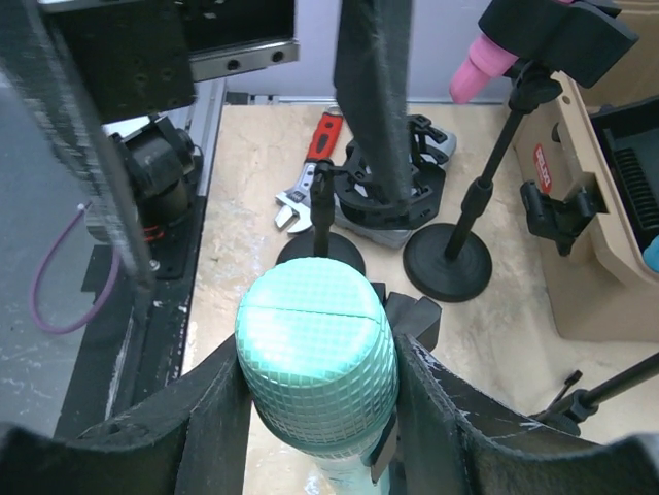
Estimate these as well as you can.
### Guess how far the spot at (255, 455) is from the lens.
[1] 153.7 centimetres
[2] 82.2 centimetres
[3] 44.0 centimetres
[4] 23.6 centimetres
3

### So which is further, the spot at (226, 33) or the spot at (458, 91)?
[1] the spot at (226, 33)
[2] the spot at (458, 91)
2

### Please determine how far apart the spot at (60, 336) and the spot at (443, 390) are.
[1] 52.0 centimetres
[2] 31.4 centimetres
1

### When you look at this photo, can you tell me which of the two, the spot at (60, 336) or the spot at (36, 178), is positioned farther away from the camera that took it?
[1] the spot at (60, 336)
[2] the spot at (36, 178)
2

